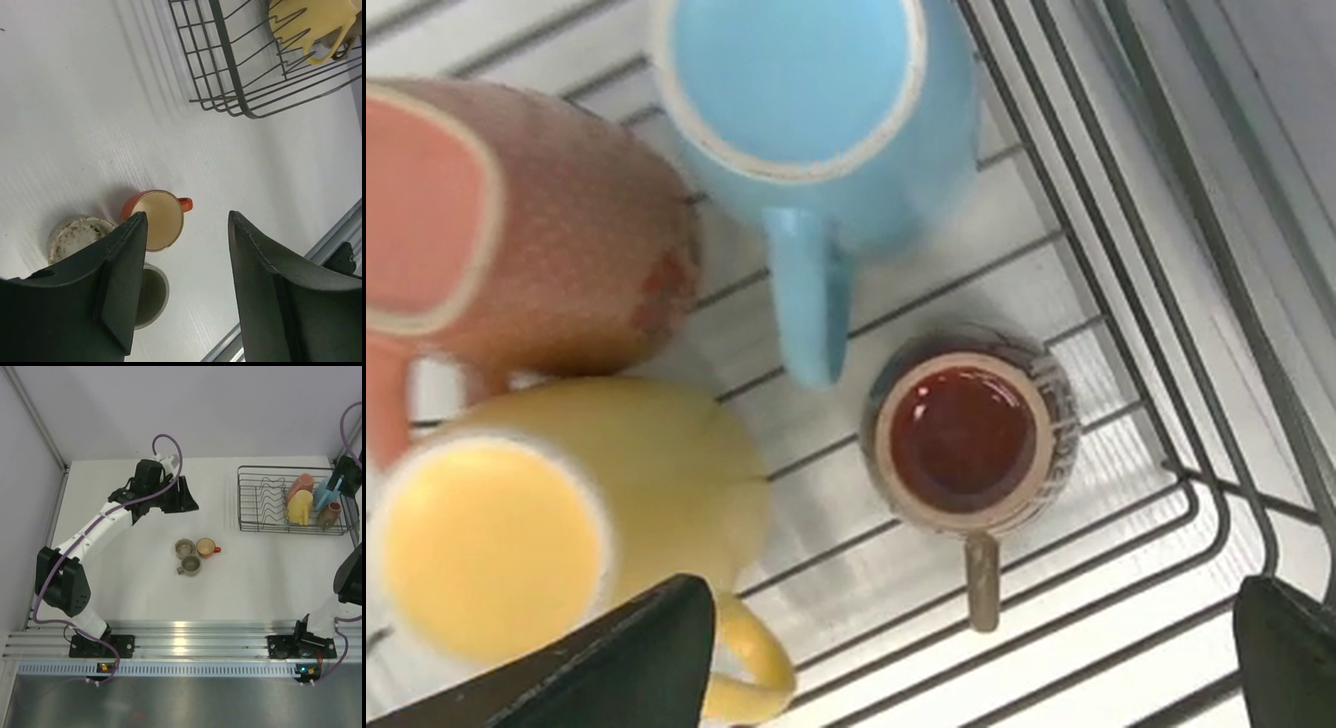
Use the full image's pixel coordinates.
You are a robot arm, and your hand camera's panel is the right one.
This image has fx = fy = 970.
Say whether the yellow cup at pixel (x=544, y=530) is less than 30 centimeters from the pincer tips. yes
How far must I push the gripper forward so the fingertips line up with the brown cup at pixel (x=969, y=436)? In cm, please. 7.1
Left/right offset of the blue cup at pixel (x=814, y=75) with respect to the end effector? In cm, please. Use signs: + is right. -3.4
What's the lateral misalignment of the pink cup at pixel (x=458, y=210) relative to the jaws? In cm, please. Positive means right. -11.0
Along the viewing direction, how far away is the pink cup at pixel (x=458, y=210)? In cm, please. 20.2
Gripper pointing at the brown cup at pixel (x=969, y=436) with under 3 centimeters of offset from its axis? no
How far should I advance the hand so its fingertips are level with the blue cup at pixel (x=814, y=75)? In cm, please. 10.9
